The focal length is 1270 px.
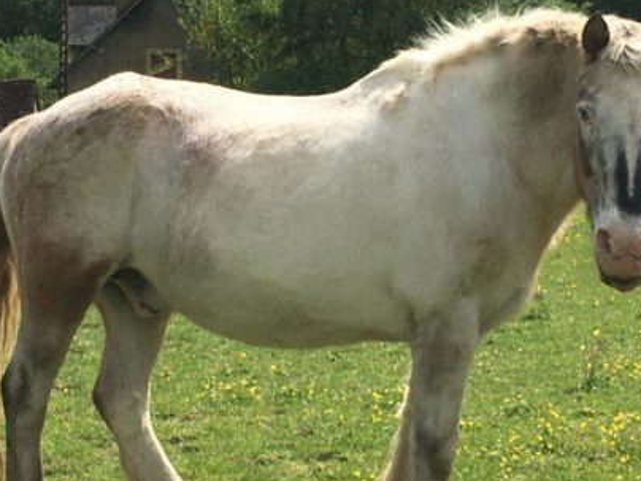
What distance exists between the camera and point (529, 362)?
11.4 metres

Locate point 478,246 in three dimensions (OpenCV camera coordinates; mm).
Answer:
(725, 29, 5787)

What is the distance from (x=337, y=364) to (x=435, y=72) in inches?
231

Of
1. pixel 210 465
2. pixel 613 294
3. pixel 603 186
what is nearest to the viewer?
pixel 603 186

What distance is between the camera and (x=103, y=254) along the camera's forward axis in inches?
250

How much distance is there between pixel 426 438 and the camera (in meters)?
5.88

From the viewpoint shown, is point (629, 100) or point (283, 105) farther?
point (283, 105)

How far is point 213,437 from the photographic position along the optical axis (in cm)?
897

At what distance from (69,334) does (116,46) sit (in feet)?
200

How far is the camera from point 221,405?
10.0 meters

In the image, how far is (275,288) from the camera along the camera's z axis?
19.8ft

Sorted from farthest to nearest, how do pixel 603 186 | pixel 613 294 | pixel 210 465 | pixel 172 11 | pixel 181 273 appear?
pixel 172 11 > pixel 613 294 > pixel 210 465 > pixel 181 273 > pixel 603 186

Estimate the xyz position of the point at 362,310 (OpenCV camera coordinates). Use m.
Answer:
(0.20, 0.33, 5.99)

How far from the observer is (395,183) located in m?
5.92

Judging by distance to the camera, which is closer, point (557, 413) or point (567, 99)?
point (567, 99)

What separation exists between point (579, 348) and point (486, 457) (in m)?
4.23

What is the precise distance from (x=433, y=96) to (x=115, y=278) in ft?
6.24

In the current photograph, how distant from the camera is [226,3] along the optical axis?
6123 cm

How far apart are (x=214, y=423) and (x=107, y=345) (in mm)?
2701

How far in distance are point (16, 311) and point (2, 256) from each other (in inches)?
12.6

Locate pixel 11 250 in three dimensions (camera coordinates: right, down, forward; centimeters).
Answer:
(-162, 5, 678)

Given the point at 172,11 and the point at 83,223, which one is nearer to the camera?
the point at 83,223

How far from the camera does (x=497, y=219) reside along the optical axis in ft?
19.1
